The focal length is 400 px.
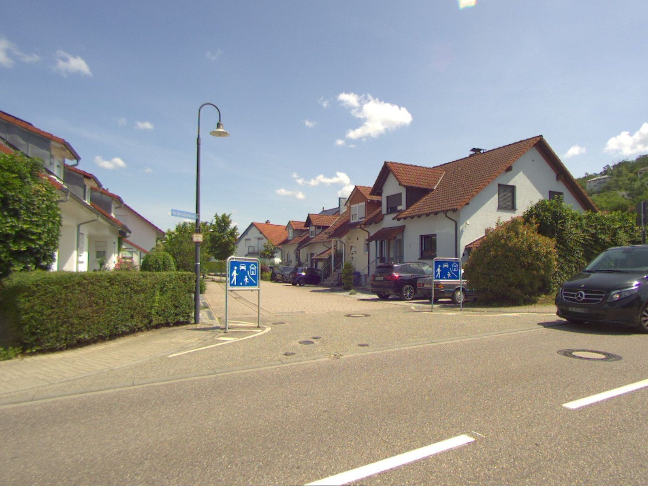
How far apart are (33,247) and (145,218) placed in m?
29.7

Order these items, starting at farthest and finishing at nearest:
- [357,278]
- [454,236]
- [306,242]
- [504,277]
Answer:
1. [306,242]
2. [357,278]
3. [454,236]
4. [504,277]

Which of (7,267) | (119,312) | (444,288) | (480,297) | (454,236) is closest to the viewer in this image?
(7,267)

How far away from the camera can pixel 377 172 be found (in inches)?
1008

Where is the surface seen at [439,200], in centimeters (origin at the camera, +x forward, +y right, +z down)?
(2111, 612, -217)

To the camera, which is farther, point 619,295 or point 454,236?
point 454,236

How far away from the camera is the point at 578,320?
940 cm

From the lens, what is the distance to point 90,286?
694 centimetres

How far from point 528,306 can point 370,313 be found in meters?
4.89

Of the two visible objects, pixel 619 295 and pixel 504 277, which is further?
pixel 504 277

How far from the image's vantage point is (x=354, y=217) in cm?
3197

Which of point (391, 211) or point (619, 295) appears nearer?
point (619, 295)

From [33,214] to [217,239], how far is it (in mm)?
35760

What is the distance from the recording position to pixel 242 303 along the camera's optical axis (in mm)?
15414

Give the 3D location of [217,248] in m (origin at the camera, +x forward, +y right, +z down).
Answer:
(41.98, -11.17, 0.53)

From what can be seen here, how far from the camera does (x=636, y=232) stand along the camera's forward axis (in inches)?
686

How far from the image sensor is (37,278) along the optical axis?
629cm

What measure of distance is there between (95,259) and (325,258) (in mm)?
16343

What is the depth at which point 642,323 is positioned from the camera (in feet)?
26.7

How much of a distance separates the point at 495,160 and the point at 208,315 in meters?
17.7

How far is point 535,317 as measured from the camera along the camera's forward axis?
32.6ft

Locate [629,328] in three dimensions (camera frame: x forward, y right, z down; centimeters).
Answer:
(825, 641, 172)

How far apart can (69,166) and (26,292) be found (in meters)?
14.4
